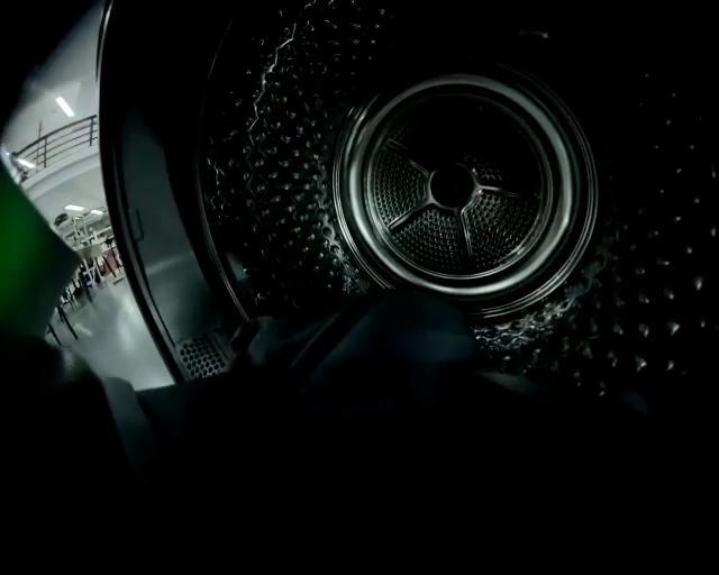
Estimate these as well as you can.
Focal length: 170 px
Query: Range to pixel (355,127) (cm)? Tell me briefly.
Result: Somewhere near 31.7 cm.
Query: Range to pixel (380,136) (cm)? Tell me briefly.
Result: Somewhere near 33.2 cm.
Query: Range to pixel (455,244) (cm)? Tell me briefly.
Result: Somewhere near 35.1 cm.
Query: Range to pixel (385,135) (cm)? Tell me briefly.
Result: Somewhere near 32.6 cm.
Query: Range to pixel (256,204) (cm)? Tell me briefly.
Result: Somewhere near 27.2 cm.
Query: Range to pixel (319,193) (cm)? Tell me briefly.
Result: Somewhere near 39.0 cm.
